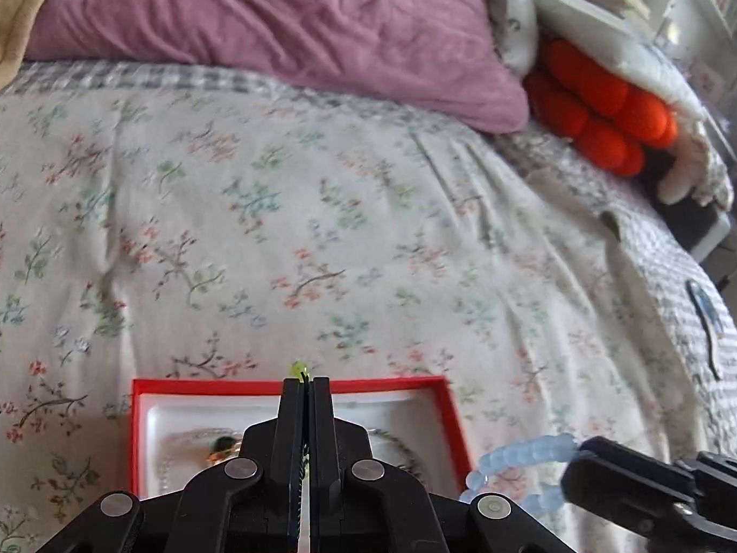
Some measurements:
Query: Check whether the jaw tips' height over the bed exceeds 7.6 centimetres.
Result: yes
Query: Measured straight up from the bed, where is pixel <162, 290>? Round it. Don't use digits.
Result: zero centimetres
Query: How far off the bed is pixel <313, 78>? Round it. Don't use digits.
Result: two centimetres
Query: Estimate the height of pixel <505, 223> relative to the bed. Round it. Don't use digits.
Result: two centimetres
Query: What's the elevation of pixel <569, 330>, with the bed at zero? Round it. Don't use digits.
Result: zero centimetres
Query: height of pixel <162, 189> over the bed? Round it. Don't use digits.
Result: three centimetres
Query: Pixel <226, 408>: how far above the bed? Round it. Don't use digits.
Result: three centimetres
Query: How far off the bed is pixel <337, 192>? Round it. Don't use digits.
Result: two centimetres
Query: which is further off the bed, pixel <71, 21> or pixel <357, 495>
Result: pixel <357, 495>
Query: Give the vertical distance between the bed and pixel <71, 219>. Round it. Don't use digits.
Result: two centimetres
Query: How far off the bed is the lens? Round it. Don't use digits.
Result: twenty-four centimetres
